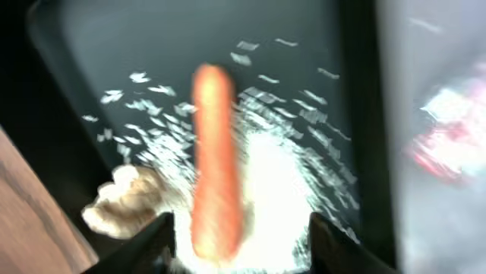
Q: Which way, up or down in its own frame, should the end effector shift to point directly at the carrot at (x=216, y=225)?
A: down
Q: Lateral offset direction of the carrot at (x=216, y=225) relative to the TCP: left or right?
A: left
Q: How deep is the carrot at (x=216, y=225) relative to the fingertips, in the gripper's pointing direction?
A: 1.8 inches
